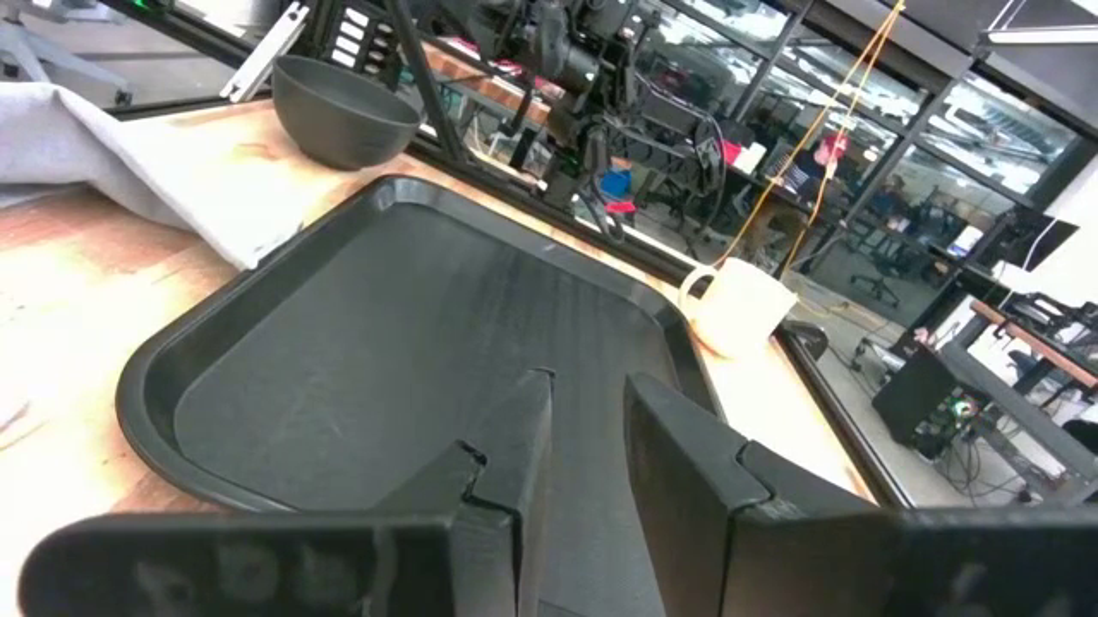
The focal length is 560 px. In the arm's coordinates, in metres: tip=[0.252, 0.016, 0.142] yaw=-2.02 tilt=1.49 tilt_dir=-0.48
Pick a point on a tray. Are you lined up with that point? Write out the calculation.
Tray: pixel (318, 377)
Spot straight below the gripper: below the picture
Error right in the picture ≈ -0.083 m
Error up in the picture ≈ 0.170 m
Picture right, in the arm's axes = (cos(yaw), sin(yaw)) = (cos(-2.02), sin(-2.02)) = (-0.434, -0.901)
Picture up, in the arm's axes = (-sin(yaw), cos(yaw)) = (0.901, -0.434)
Move = error right × picture right + error up × picture up = -0.083 × (-0.434, -0.901) + 0.170 × (0.901, -0.434) = (0.189, 0.001) m
Goal = tip + move = (0.252, 0.016) + (0.189, 0.001) = (0.441, 0.017) m
Length of the move = √(0.189² + 0.001²) = 0.189 m
Lined up (within 0.02 m)? 0.189 ≥ 0.02, so no
